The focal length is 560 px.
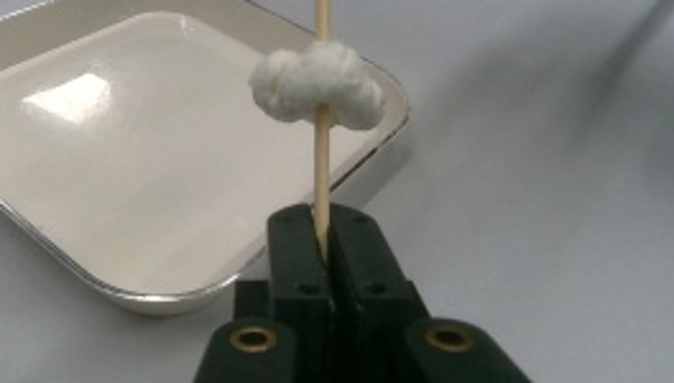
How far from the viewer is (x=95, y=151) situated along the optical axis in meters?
0.19

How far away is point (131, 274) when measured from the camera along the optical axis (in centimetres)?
15.8

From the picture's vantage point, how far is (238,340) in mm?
70

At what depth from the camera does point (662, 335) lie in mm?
191

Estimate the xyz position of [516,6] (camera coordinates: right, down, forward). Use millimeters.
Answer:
(106, -111, 357)

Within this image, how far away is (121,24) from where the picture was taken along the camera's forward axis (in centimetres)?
25.2

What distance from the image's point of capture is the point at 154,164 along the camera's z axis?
192mm

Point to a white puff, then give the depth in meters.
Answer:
(317, 85), 0.100 meters

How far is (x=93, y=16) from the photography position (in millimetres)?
239

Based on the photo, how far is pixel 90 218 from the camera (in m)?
0.17

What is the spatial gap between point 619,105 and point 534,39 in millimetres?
62

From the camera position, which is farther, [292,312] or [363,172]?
[363,172]

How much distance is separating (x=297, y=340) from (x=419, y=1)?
30.3 cm

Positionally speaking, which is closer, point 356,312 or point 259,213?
point 356,312

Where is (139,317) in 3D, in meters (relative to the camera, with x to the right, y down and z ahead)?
(-0.056, 0.036, 0.150)

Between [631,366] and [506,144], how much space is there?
0.10 metres

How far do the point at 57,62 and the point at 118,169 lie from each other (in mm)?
71

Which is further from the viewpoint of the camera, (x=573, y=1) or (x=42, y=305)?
(x=573, y=1)

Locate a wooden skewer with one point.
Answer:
(322, 157)
